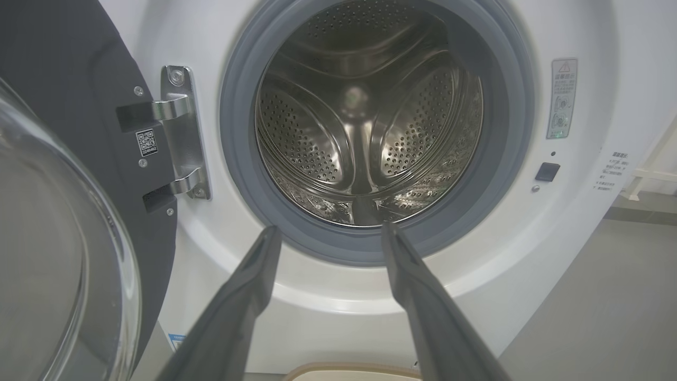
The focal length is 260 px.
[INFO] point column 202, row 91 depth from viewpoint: 23.9 cm
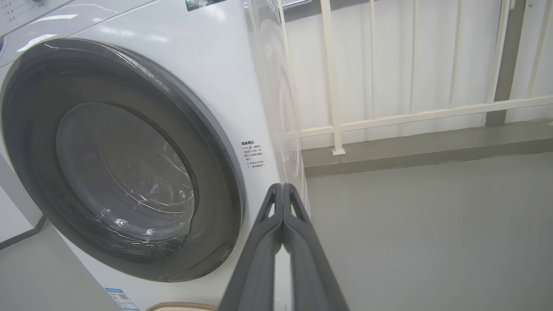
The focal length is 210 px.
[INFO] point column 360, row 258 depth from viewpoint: 65.0 cm
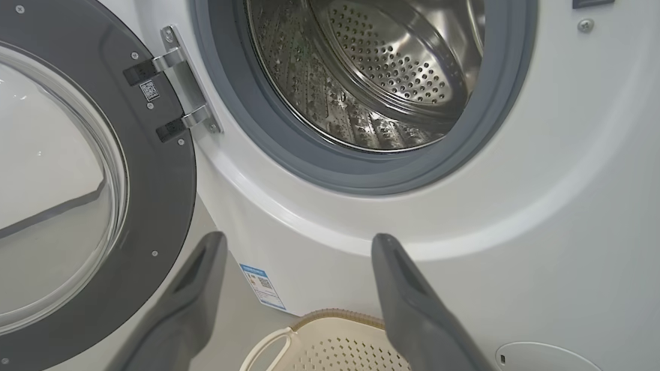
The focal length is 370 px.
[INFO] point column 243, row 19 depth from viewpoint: 42.3 cm
